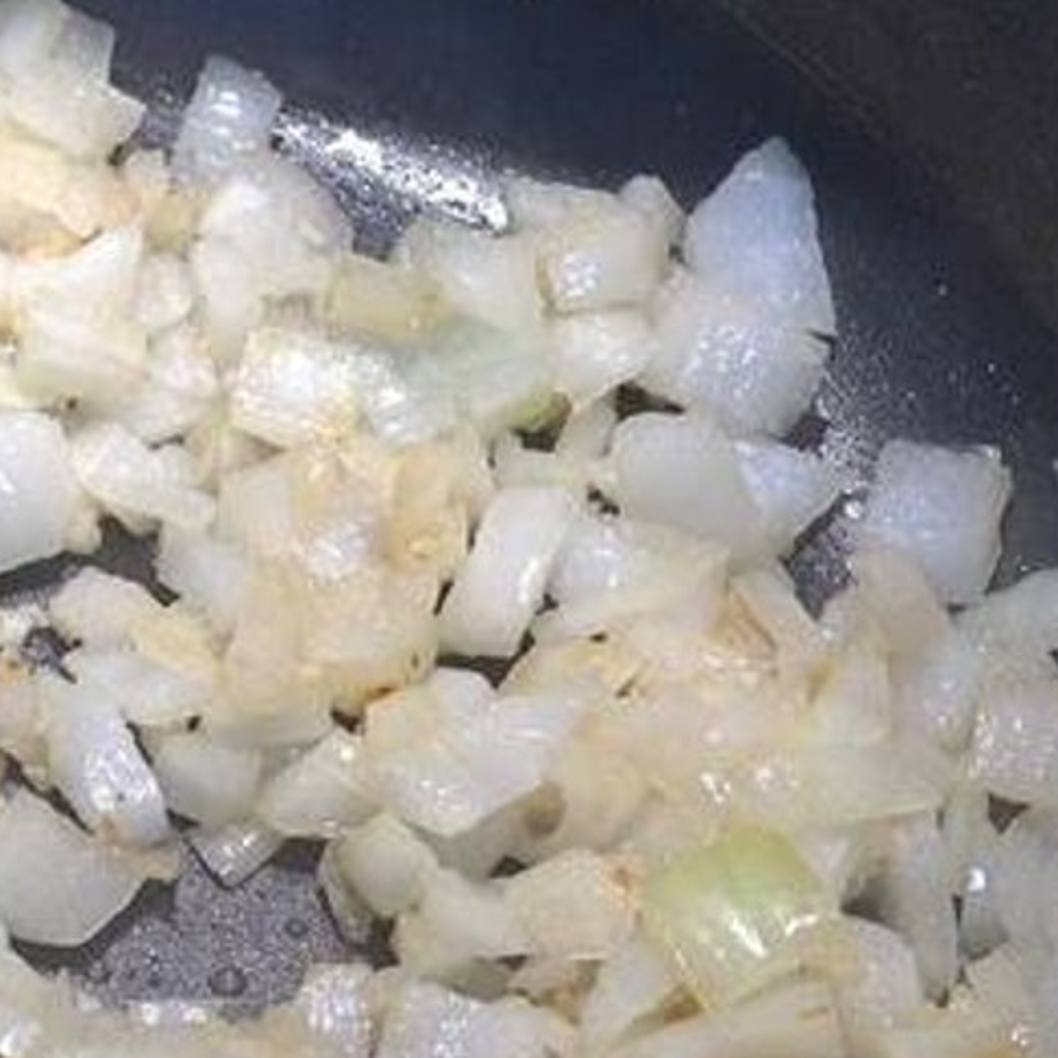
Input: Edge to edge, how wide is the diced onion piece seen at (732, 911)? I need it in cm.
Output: I'd put it at 1.1 centimeters.
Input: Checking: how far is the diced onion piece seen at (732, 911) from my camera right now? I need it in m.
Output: The diced onion piece seen at (732, 911) sits about 0.412 meters away.
